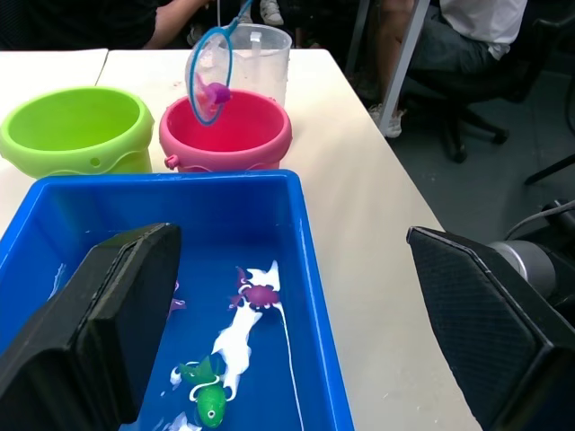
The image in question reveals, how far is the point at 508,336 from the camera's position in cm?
6.1

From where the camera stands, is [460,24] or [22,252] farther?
[460,24]

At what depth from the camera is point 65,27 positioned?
92.6cm

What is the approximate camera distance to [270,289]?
25.3 cm

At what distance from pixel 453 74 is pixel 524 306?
1447 mm

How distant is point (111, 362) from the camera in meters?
0.060

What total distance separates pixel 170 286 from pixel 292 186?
0.165 meters

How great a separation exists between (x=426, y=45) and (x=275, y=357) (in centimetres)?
131.9

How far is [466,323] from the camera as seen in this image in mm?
72

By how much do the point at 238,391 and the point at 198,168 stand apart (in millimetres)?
152

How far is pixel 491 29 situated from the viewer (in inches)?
44.65

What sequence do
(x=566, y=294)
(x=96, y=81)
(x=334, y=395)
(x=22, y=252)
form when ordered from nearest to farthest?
(x=334, y=395) < (x=22, y=252) < (x=566, y=294) < (x=96, y=81)

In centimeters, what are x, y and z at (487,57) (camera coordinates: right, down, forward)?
(71.2, -56.6, 120.4)

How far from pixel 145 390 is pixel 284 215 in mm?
192

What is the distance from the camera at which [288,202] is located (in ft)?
0.789

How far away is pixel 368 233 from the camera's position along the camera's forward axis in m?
0.322

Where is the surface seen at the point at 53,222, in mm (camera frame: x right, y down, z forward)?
(-159, 2, 243)

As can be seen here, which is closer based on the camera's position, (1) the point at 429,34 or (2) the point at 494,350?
(2) the point at 494,350

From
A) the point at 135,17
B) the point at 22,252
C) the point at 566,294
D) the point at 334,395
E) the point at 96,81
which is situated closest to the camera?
the point at 334,395

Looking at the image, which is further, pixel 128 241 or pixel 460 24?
pixel 460 24

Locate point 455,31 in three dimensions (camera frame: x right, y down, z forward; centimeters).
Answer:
(58.9, -64.2, 118.4)

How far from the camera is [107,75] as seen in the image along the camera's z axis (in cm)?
51.1

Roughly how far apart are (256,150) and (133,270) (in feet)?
0.664
